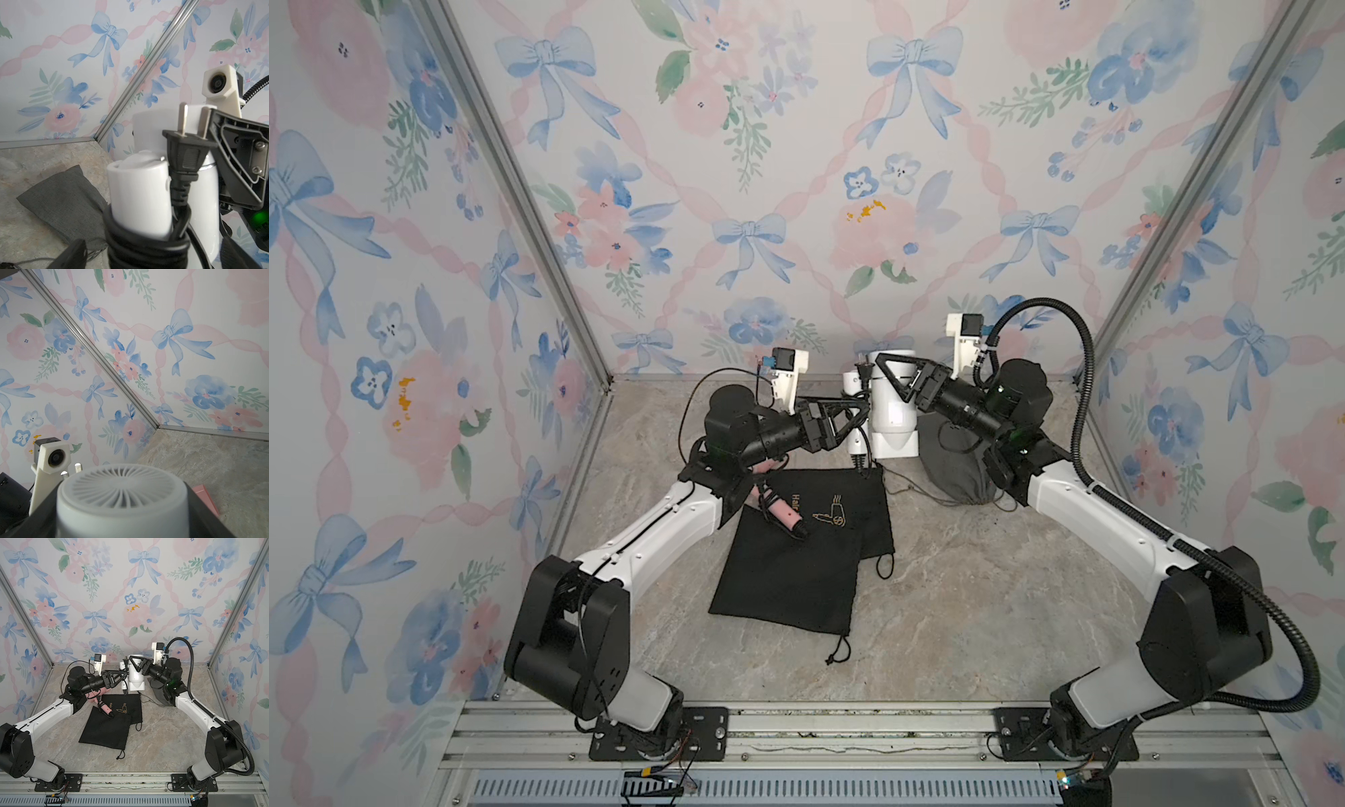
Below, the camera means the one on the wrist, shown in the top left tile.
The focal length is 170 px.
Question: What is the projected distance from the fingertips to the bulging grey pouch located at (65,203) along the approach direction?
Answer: about 9.2 in

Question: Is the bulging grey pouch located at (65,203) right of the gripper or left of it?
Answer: left

